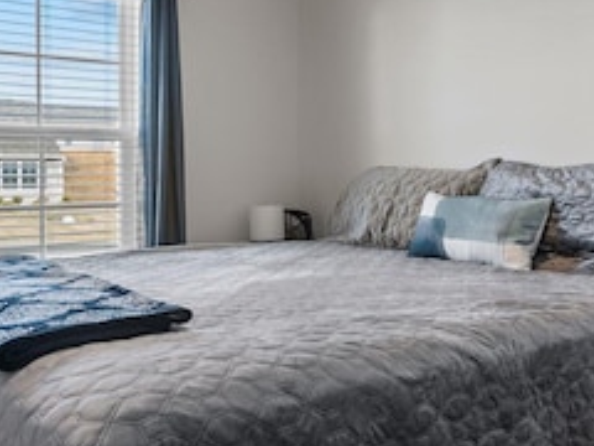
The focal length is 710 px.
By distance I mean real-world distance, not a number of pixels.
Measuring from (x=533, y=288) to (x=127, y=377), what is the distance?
1.30 metres

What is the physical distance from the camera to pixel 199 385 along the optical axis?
1.24m

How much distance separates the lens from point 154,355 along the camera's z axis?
4.59 feet

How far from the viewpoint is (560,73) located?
2.81 metres

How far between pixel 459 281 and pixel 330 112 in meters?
2.02

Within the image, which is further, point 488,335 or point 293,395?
point 488,335

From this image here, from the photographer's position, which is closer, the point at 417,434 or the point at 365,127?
the point at 417,434

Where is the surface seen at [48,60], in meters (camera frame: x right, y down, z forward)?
(-1.23, -0.82, 3.58)

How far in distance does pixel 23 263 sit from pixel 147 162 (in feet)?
4.18

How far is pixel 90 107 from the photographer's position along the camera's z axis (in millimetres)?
3719

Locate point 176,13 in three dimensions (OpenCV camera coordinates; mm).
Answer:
(-635, -1123, 3780)

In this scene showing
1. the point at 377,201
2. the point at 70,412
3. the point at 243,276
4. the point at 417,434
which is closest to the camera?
the point at 70,412

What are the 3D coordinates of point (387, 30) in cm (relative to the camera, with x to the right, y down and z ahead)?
(48, -102, 368)

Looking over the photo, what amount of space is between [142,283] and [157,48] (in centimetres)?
170

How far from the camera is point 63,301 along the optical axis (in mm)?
1803

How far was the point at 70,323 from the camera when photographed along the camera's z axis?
155cm

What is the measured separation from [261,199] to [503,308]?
2.56 meters

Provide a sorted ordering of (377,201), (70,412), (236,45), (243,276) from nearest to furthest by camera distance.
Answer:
(70,412) < (243,276) < (377,201) < (236,45)

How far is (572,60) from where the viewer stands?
9.06ft

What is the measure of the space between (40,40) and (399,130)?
1842mm

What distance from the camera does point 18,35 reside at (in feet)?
11.4

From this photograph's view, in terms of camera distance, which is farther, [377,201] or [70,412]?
[377,201]

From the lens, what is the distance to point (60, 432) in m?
1.16
